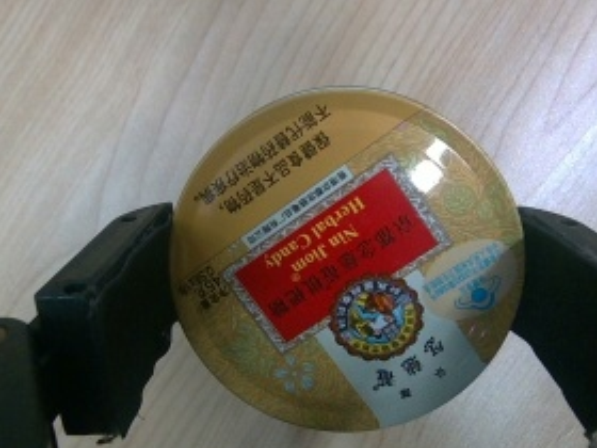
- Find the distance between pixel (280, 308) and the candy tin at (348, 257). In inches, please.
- 0.6in
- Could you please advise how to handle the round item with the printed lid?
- Grip it gently but firmly by its sides, keeping it steady so the lid doesn't come off or dent.
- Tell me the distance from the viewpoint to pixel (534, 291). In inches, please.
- 3.5in
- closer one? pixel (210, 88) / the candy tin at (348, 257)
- The candy tin at (348, 257)
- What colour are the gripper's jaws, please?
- Black
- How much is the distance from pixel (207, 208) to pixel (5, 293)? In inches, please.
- 5.4in
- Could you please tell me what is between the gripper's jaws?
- A round herbal candy tin
